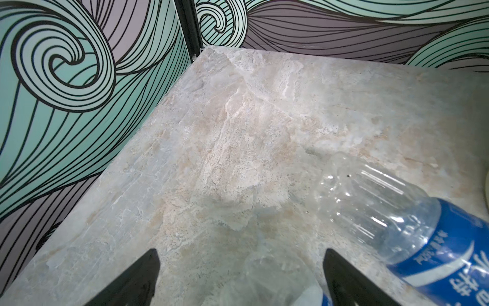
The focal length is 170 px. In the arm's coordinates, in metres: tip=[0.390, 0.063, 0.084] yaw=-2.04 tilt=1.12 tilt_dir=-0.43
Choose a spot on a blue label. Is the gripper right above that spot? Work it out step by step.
Blue label: pixel (435, 267)
Where the gripper would land: (245, 272)
Gap right in the picture: about 0.119 m
Gap up in the picture: about -0.003 m
Picture right, in the arm's axes = (cos(yaw), sin(yaw)) = (cos(-2.04), sin(-2.04)) = (-0.452, -0.892)
Picture up, in the arm's axes = (-sin(yaw), cos(yaw)) = (0.892, -0.452)
Move = gap right * picture right + gap up * picture up = 0.119 * (-0.452, -0.892) + (-0.003) * (0.892, -0.452) = (-0.056, -0.105) m
Goal = tip + move = (0.390, 0.063) + (-0.056, -0.105) = (0.334, -0.042) m
Length of the move = sqrt((-0.056)^2 + (-0.105)^2) = 0.119 m
Lined up (within 0.02 m)? 0.119 >= 0.02, so no
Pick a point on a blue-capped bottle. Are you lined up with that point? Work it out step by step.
Blue-capped bottle: pixel (428, 239)
Where the gripper would land: (245, 272)
Gap right in the picture: about 0.120 m
Gap up in the picture: about 0.011 m
Picture right, in the arm's axes = (cos(yaw), sin(yaw)) = (cos(-2.04), sin(-2.04)) = (-0.452, -0.892)
Picture up, in the arm's axes = (-sin(yaw), cos(yaw)) = (0.892, -0.452)
Move = gap right * picture right + gap up * picture up = 0.120 * (-0.452, -0.892) + 0.011 * (0.892, -0.452) = (-0.044, -0.112) m
Goal = tip + move = (0.390, 0.063) + (-0.044, -0.112) = (0.346, -0.049) m
Length of the move = sqrt((-0.044)^2 + (-0.112)^2) = 0.120 m
Lined up (within 0.02 m)? 0.120 >= 0.02, so no
